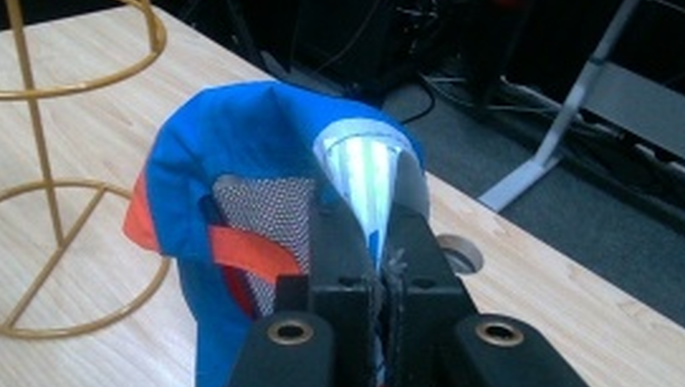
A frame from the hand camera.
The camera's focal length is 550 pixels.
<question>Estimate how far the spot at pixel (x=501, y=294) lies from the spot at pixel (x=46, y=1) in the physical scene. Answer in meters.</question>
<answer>about 1.4 m</answer>
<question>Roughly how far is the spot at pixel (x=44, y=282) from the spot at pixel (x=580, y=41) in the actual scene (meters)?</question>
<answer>about 1.7 m</answer>
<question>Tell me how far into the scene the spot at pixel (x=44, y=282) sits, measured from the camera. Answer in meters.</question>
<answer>about 0.4 m</answer>
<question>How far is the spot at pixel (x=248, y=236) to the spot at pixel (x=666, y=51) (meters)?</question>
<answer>about 1.8 m</answer>
